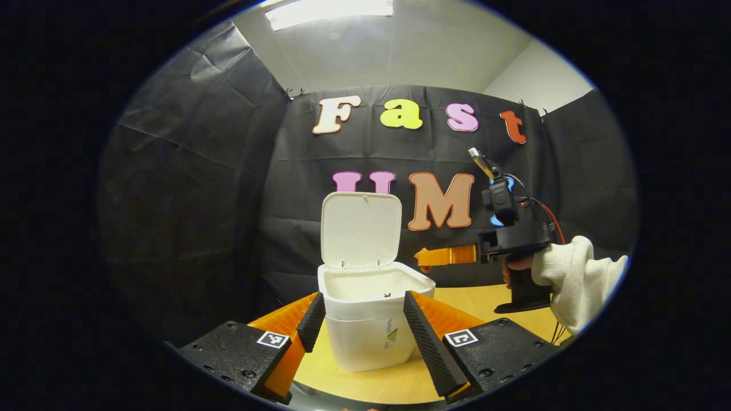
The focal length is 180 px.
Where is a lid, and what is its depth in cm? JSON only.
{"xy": [361, 214], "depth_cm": 39.0}
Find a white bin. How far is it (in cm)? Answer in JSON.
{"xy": [364, 281], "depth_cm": 39.6}
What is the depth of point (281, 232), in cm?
88.4
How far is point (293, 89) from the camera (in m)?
0.950
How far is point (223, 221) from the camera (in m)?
0.560
